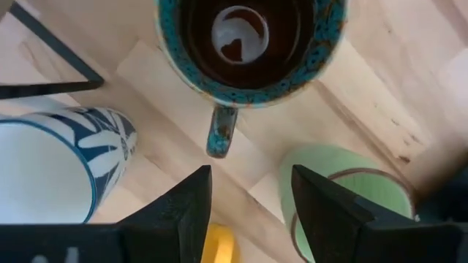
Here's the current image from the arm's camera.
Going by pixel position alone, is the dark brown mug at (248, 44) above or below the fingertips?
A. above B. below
A
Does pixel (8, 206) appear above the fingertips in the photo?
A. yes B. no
B
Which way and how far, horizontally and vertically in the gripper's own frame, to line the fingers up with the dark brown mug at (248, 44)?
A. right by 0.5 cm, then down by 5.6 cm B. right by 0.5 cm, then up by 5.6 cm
B
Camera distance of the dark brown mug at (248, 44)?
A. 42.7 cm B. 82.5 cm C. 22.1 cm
C
